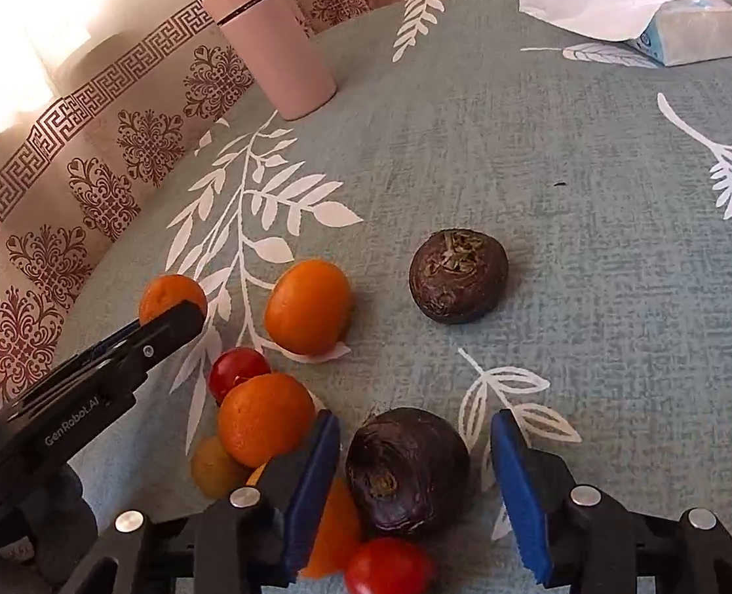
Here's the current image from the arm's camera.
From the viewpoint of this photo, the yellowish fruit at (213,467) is 0.14 metres away.
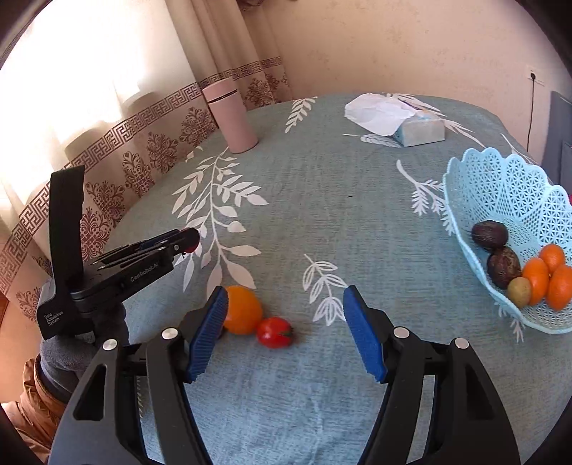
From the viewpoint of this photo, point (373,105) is 0.30 metres away.
